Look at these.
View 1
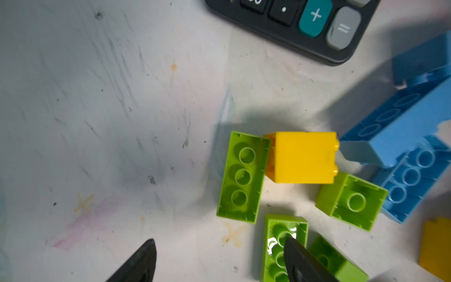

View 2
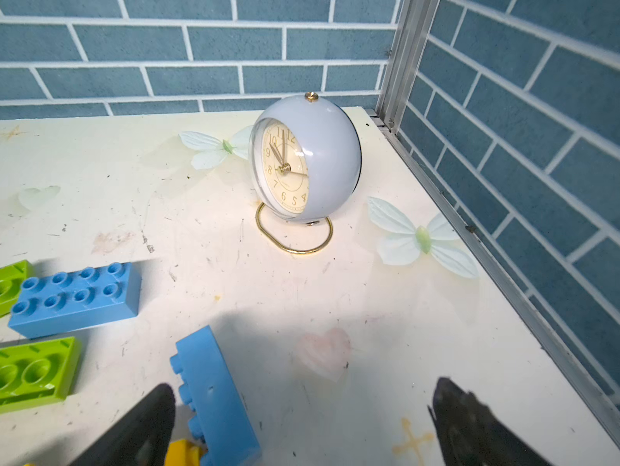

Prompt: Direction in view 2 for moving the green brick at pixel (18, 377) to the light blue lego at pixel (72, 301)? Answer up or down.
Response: Up

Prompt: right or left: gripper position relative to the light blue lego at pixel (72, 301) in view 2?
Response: Right

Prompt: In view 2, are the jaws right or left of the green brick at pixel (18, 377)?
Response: Right

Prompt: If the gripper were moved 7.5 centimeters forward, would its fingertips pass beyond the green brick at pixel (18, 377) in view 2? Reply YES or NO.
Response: YES

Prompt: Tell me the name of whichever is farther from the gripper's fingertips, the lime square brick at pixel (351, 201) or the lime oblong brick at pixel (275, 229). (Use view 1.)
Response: The lime square brick

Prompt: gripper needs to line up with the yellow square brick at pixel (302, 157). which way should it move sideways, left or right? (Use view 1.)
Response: Right

